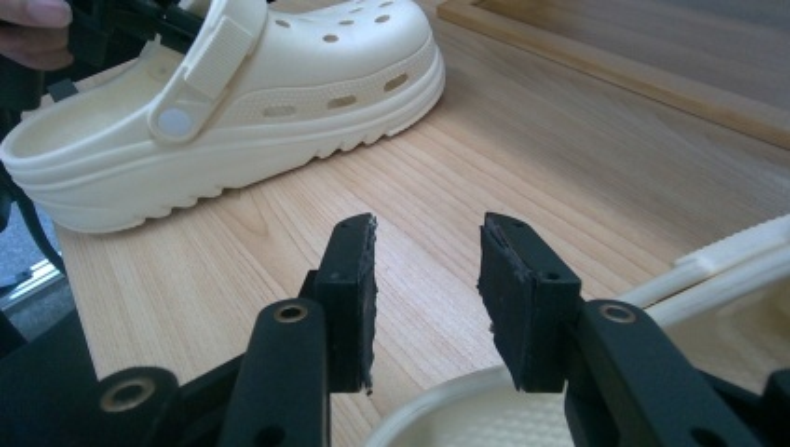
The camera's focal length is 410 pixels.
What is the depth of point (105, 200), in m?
0.218
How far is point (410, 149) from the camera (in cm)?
26.1
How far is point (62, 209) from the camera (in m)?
0.219
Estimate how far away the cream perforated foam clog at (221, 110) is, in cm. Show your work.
Real size ~ 8.3 cm
Opposite edges: (197, 40), (247, 183)
Size in the image = sqrt((247 - 197)**2 + (183 - 40)**2) = 151 px
Distance = focal length * real size / size in the image = 410 * 8.3 / 151 = 22.5 cm
